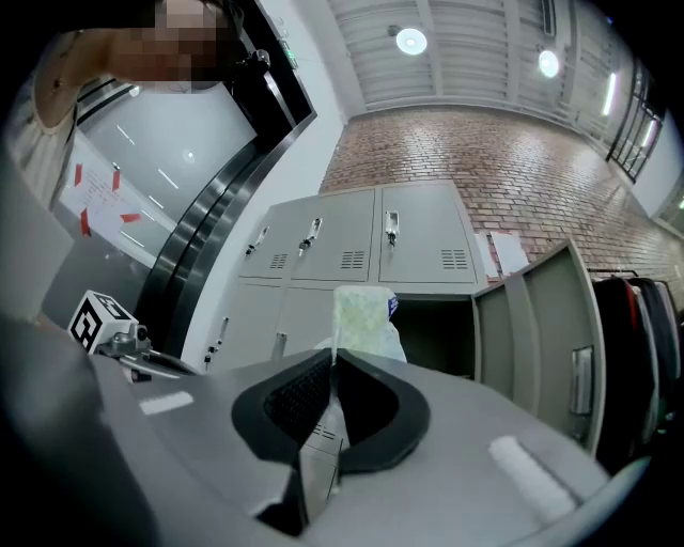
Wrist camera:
dist point column 234, row 213 to the packet @ column 361, row 315?
From point column 234, row 213 to the packet @ column 361, row 315 it is 78.1 cm.
In terms of distance from the camera, does point column 242, row 198 exceed the packet @ column 361, row 315? Write 1 for yes and 0 for no.
1
camera to point column 341, row 232 distance pls
The distance from the camera to point column 341, row 232 is 55.4 cm.
